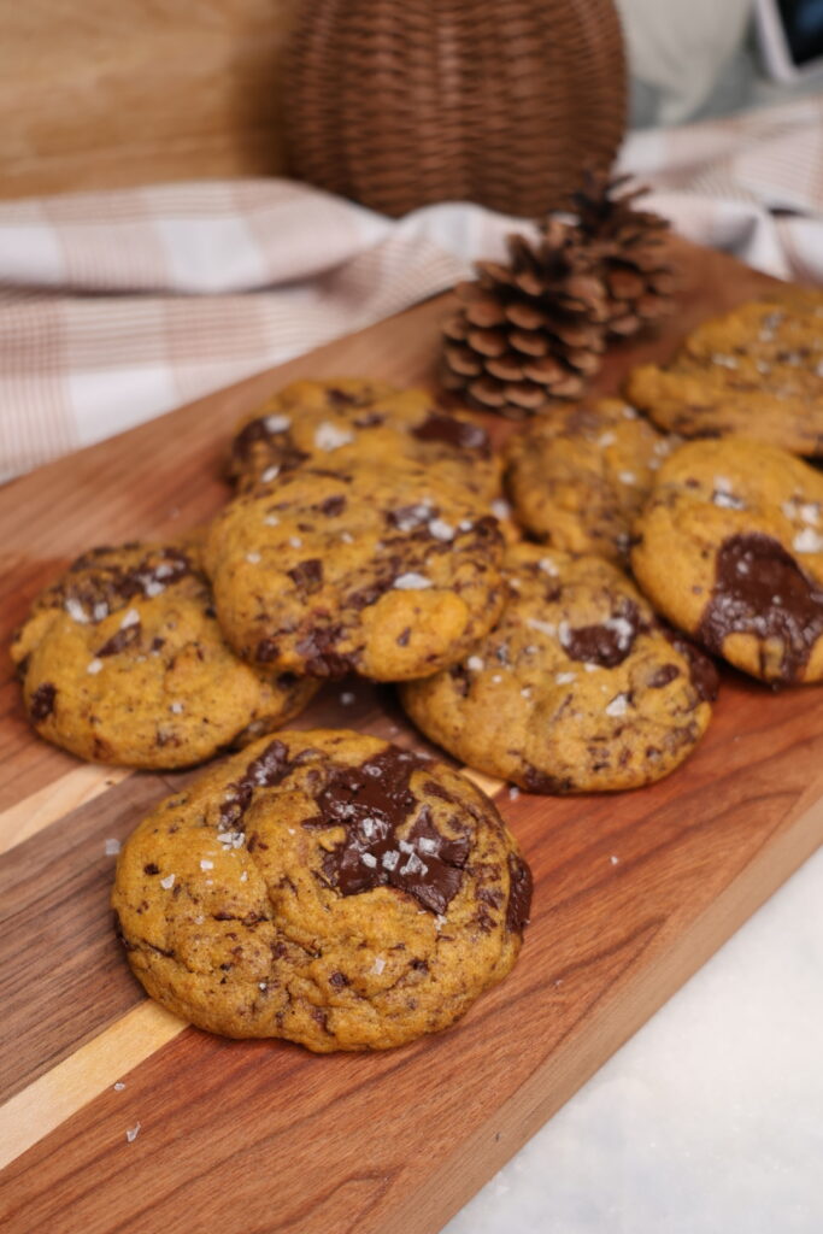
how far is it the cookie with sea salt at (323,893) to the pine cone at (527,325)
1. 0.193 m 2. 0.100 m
1. 0.193 m

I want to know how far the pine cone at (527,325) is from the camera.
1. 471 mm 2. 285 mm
1. 471 mm

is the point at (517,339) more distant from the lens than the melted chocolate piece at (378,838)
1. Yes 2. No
1. Yes

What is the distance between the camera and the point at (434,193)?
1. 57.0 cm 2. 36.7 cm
1. 57.0 cm

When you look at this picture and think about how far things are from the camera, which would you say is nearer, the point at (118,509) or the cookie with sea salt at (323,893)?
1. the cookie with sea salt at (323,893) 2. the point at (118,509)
1. the cookie with sea salt at (323,893)

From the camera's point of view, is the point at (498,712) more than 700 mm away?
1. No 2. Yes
1. No

